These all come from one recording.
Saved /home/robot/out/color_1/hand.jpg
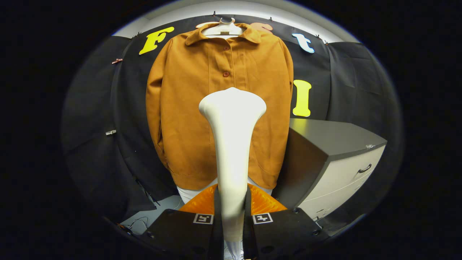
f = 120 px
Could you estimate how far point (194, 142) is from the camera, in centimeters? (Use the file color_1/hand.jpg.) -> roughly 29.5 centimeters
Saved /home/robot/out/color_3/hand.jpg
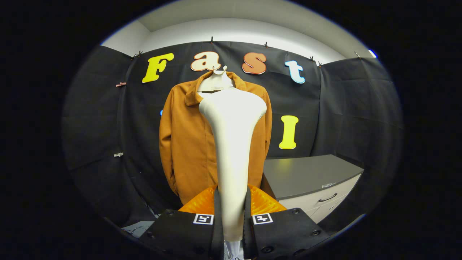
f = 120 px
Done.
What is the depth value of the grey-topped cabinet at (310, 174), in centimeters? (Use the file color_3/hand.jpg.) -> roughly 37.7 centimeters
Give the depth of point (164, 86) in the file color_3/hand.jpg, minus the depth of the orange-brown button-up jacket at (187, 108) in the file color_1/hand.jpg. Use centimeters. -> 42.2 centimeters
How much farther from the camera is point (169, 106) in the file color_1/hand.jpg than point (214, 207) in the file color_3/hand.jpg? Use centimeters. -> 17.6 centimeters
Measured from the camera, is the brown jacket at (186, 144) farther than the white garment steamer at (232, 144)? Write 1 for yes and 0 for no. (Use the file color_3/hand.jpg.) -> 1
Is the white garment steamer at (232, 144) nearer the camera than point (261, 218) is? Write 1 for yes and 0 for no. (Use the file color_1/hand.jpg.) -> 0
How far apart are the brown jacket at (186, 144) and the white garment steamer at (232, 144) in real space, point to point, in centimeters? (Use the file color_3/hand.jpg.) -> roughly 32.8 centimeters
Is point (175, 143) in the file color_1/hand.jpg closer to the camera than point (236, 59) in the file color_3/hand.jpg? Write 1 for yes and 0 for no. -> 1
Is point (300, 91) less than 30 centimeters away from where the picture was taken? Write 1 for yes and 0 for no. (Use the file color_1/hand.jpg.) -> 0
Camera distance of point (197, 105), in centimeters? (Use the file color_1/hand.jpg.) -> roughly 27.3 centimeters
